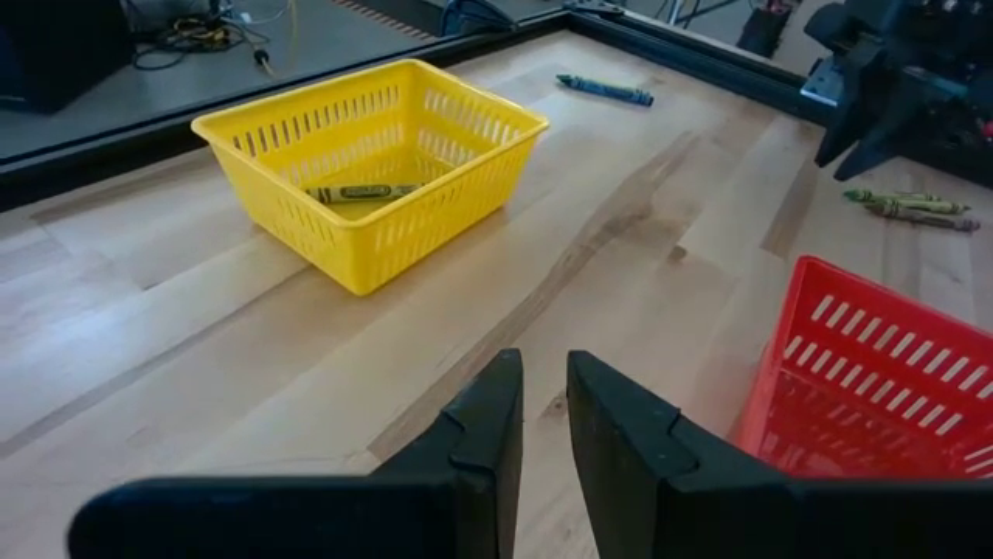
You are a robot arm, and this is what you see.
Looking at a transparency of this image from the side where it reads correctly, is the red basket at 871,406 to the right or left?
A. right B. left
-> A
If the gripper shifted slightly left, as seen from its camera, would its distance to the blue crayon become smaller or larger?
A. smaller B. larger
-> B
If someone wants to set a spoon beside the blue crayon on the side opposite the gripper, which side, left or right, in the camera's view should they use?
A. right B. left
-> A
